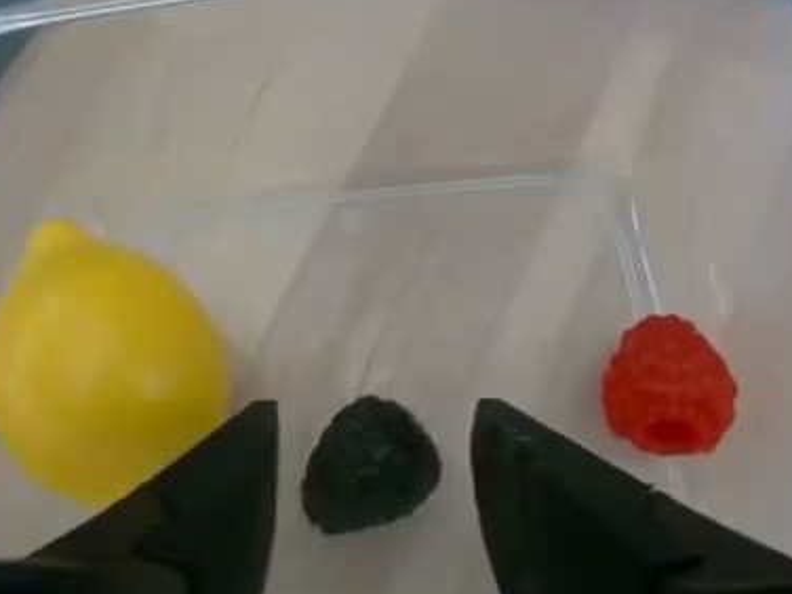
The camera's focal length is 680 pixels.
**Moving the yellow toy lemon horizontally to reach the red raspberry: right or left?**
Right.

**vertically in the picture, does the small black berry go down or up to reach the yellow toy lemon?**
Up.

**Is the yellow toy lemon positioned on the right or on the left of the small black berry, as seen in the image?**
Left.

